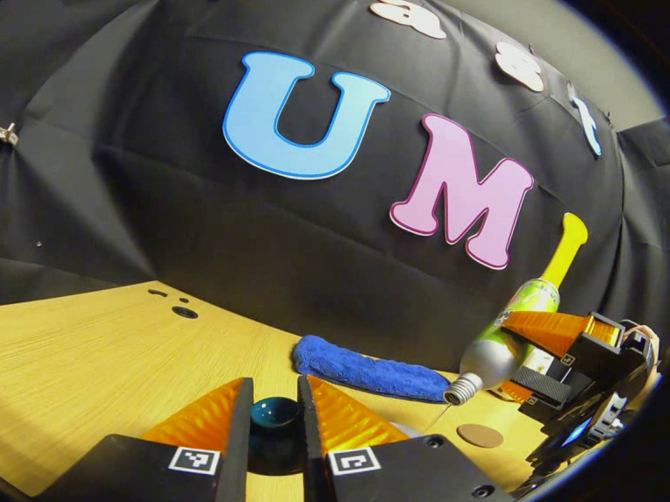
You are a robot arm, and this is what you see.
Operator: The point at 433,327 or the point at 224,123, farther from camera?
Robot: point at 433,327
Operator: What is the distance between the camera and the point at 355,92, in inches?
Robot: 20.9
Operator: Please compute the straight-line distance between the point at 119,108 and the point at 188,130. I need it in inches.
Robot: 7.9
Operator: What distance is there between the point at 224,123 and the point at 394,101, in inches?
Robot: 14.9
